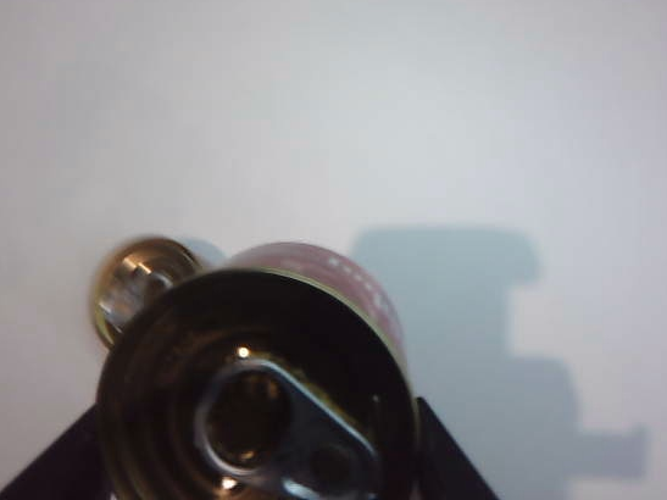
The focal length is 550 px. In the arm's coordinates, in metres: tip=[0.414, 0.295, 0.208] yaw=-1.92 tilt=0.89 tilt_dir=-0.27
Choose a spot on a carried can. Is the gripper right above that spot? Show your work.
Carried can: pixel (262, 403)
Where the gripper would land: (264, 421)
Gap right in the picture ≈ 0.001 m
Gap up in the picture ≈ 0.003 m
Picture right, in the arm's axes = (cos(yaw), sin(yaw)) = (cos(-1.92), sin(-1.92)) = (-0.342, -0.940)
Picture up, in the arm's axes = (-sin(yaw), cos(yaw)) = (0.940, -0.342)
Move = gap right × picture right + gap up × picture up = 0.001 × (-0.342, -0.940) + 0.003 × (0.940, -0.342) = (0.002, -0.002) m
Target = tip + move = (0.414, 0.295) + (0.002, -0.002) = (0.416, 0.293) m
Length of the move = √(0.002² + (-0.002)²) = 0.003 m
Lined up (within 0.02 m)? 0.003 < 0.02, so yes
